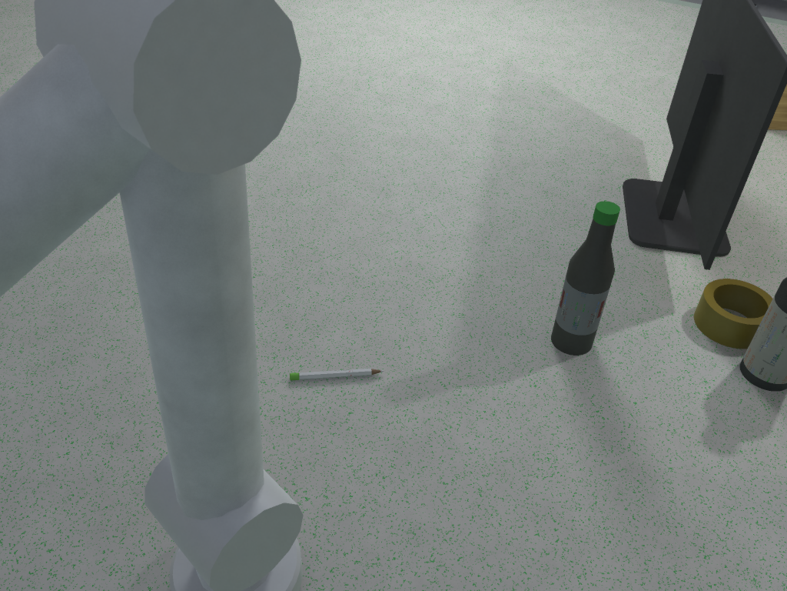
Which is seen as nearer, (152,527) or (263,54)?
(263,54)

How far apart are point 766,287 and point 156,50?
1.079 meters

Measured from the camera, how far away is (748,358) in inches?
37.84

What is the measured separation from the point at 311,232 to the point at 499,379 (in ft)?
1.451

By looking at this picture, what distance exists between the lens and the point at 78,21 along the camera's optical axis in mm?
349

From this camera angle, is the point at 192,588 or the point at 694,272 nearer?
the point at 192,588

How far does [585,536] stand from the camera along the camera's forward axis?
778mm

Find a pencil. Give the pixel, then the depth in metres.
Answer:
[333, 374], 0.942 metres

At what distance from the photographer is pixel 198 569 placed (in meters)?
0.596

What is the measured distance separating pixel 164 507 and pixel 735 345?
813 mm

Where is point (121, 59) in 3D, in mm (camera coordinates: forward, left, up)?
(325, 127, 110)

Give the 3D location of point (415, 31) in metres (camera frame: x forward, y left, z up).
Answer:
(1.954, -0.061, 0.741)

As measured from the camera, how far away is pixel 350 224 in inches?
48.27

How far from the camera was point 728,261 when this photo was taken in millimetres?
1177

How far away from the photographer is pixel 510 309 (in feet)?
3.496

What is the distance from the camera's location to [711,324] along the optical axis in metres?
1.018

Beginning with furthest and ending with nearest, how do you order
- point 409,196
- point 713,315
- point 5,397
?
point 409,196, point 713,315, point 5,397

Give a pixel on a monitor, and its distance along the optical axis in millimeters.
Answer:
[711,132], 1099 millimeters

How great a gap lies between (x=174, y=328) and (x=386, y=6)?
187.5 centimetres
